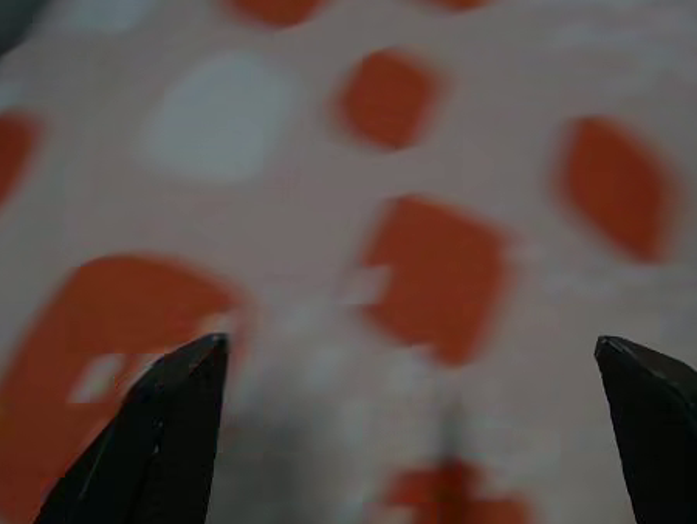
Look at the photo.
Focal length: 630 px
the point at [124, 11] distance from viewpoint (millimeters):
260
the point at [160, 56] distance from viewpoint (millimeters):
245
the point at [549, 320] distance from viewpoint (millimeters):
215
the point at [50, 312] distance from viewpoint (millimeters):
203
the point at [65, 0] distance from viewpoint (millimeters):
279
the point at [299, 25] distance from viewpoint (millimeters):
250
